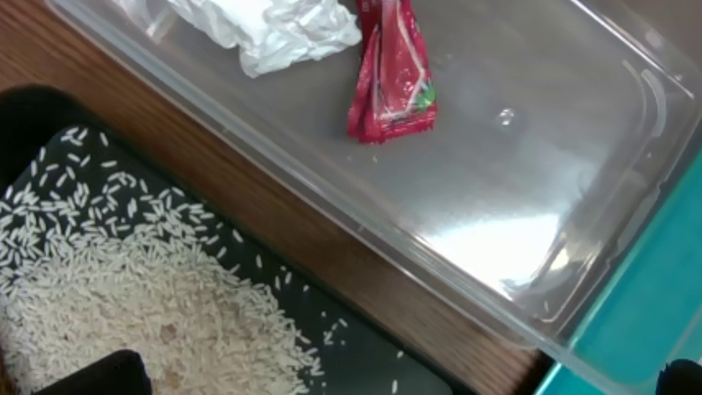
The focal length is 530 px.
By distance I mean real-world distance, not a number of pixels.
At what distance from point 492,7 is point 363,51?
0.271 ft

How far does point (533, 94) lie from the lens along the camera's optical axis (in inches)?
11.23

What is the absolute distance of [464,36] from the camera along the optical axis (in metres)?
0.286

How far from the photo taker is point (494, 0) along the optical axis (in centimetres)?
28.6

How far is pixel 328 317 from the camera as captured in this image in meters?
0.276

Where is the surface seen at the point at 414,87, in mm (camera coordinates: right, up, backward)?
(31, 53, -254)

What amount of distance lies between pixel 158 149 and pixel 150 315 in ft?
0.270

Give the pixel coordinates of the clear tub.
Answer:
(601, 110)

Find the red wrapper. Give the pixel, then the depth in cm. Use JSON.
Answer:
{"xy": [387, 45], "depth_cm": 24.7}

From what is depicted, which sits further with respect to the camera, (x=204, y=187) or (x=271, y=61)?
(x=204, y=187)

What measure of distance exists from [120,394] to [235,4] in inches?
6.83

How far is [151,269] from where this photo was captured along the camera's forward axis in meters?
0.273

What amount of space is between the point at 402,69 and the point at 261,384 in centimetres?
17.0

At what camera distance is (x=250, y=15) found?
223 millimetres

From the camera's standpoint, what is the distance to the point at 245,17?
22.3 cm

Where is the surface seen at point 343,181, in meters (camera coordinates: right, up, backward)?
(-0.003, 0.009, -0.280)

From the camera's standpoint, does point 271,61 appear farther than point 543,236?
No

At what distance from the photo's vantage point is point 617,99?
286 millimetres
